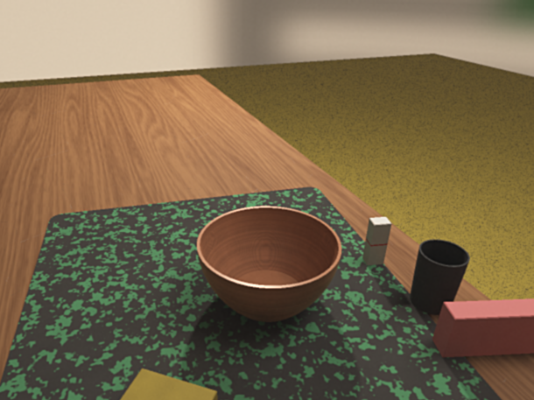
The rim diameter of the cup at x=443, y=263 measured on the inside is 44 millimeters.
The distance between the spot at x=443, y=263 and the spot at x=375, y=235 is 76 millimeters.
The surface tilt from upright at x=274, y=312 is 26°.
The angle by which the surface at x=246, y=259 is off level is 55°.
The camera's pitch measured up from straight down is 62°.
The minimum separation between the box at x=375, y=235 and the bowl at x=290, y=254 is 62 millimeters.
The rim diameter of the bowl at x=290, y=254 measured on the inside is 137 millimeters.
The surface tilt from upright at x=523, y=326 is 0°.
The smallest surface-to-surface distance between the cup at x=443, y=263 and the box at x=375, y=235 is 48 millimeters.
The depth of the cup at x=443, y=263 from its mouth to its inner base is 61 millimeters.
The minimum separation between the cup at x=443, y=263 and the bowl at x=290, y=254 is 79 millimeters.
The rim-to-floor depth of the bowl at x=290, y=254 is 67 millimeters.
